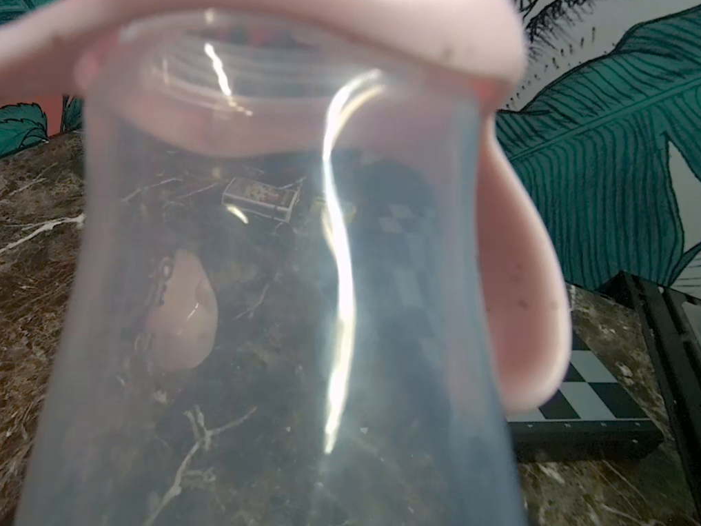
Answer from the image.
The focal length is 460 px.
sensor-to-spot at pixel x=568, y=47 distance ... 58.0 cm
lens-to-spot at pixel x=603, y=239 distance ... 67.4 cm
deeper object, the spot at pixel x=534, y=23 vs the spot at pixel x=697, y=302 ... The spot at pixel x=697, y=302
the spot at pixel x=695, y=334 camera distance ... 61.3 cm
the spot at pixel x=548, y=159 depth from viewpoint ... 64.3 cm
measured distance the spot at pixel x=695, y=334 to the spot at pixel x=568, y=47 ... 33.1 cm
